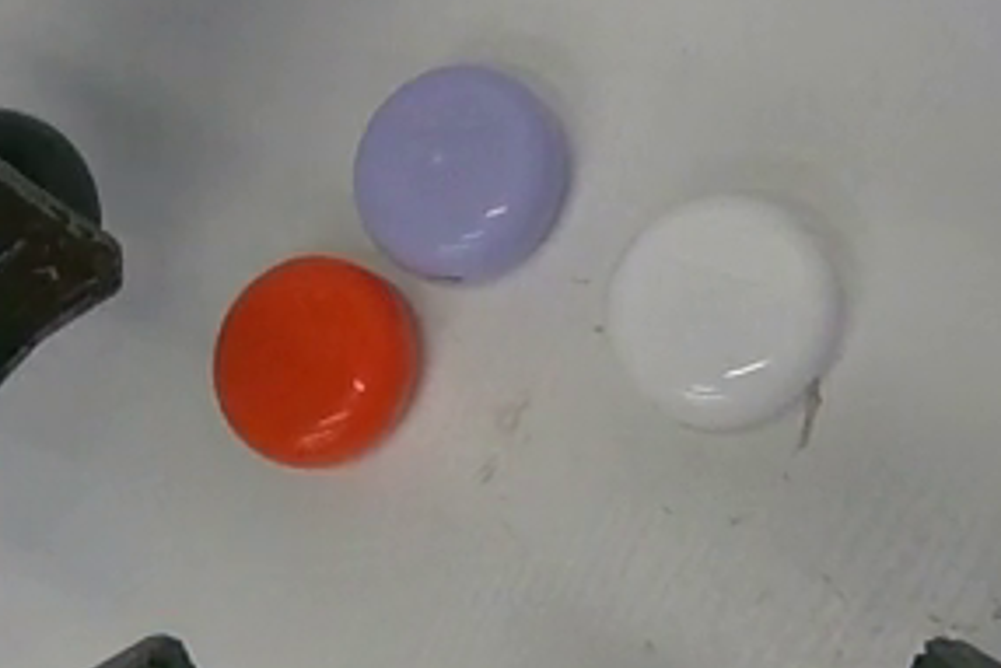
(1) Give your best guess for how wide the lilac disc at [467, 162] is.
Solution: 0.048 m.
(2) What's the z-distance of the lilac disc at [467, 162] from the camera?
Solution: 0.302 m.
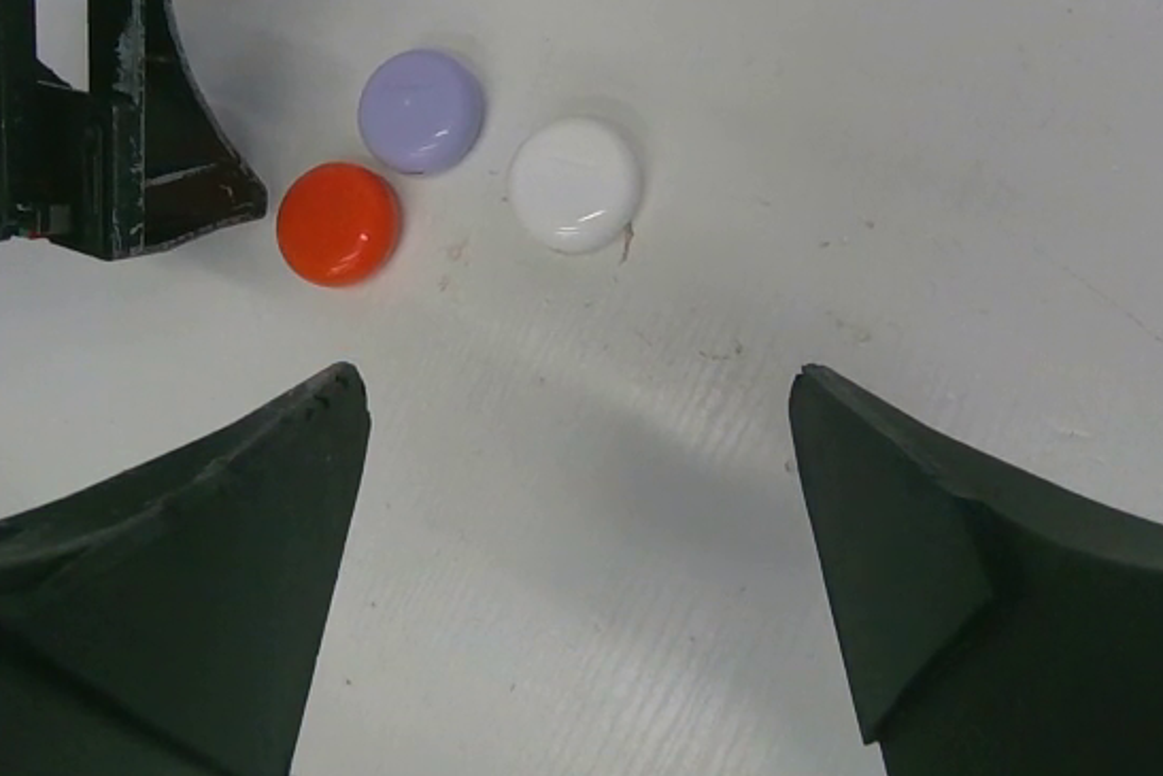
(3) Give your best guess for how wide the red disc at [341, 213] is.
Solution: 0.048 m.
(4) What's the z-distance of the lilac disc at [422, 109] from the camera?
Solution: 0.315 m.
